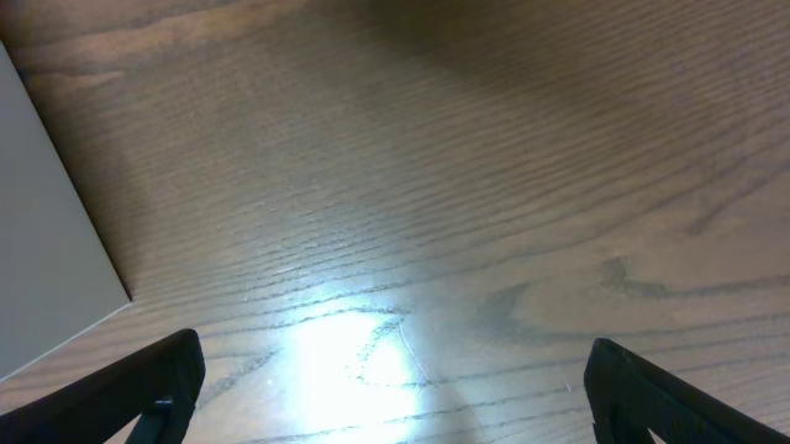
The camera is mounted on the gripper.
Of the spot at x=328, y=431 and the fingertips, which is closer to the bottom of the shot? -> The spot at x=328, y=431.
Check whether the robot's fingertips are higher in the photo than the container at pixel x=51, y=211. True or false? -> False.
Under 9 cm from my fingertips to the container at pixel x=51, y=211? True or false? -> False.
